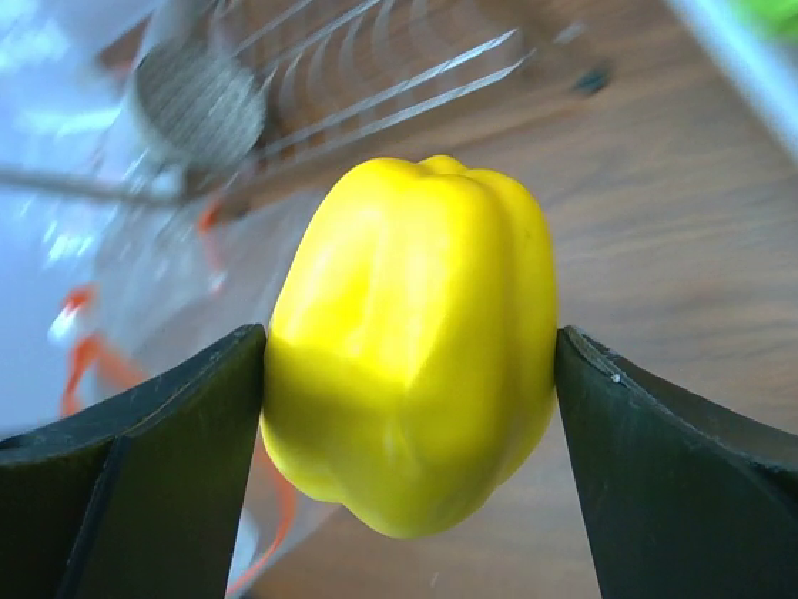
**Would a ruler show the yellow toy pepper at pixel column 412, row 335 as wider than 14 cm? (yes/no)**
no

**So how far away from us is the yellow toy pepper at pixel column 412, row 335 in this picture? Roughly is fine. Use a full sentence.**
In camera coordinates, the yellow toy pepper at pixel column 412, row 335 has a depth of 11 cm.

